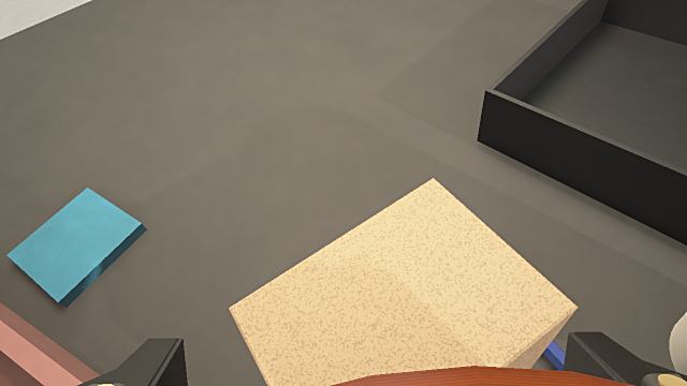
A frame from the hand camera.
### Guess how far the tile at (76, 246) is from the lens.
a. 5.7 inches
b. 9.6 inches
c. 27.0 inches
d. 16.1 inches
b. 9.6 inches

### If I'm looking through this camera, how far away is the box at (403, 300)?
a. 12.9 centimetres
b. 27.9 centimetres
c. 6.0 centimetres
a. 12.9 centimetres

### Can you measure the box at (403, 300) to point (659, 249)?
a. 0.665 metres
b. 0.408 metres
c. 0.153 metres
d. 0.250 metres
c. 0.153 metres

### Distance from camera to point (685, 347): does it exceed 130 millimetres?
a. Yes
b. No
a. Yes

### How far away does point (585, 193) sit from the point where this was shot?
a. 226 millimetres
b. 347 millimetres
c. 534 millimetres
a. 226 millimetres

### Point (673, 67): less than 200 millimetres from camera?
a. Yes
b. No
b. No

